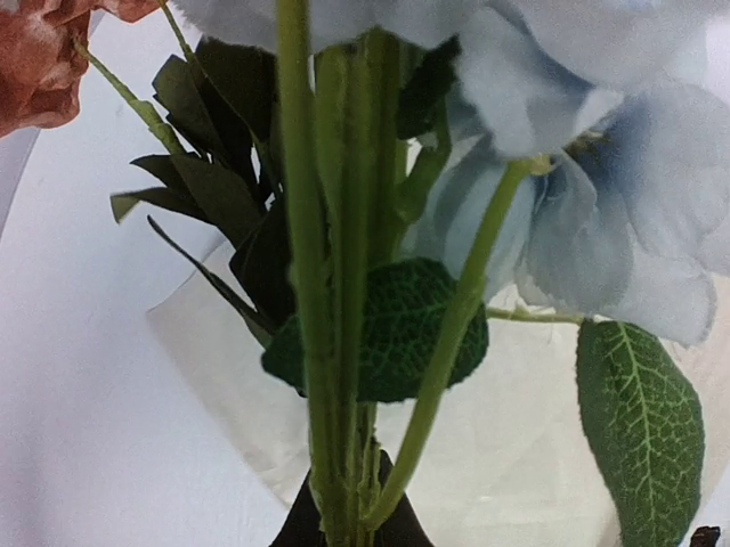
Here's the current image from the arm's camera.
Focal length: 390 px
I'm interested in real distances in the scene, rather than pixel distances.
How far is it from point (197, 393) over to point (24, 231)? Answer in a sentence.
The 3D distance between point (197, 393) and point (24, 231) comes to 219 mm.
Depth reading at point (24, 231)? Answer in a sentence.
Measured from the camera, point (24, 231) is 258 mm away.
Compute the norm of the vector from point (578, 423) to point (583, 476). Answer in a sentence.
Going straight from point (578, 423) to point (583, 476) covers 52 mm.
How far is point (126, 48) away from point (153, 407)? Answer in a sentence.
The distance of point (126, 48) from point (153, 407) is about 341 mm.
Tell me the distance from the viewpoint to point (124, 400). Answer in a sentence.
The camera depth at point (124, 400) is 243 mm.
Looking at this photo, is point (126, 48) or point (583, 476) farther from where the picture was taken? Answer in a sentence.
In terms of distance to the camera, between point (126, 48) and point (583, 476) the larger belongs to point (126, 48).
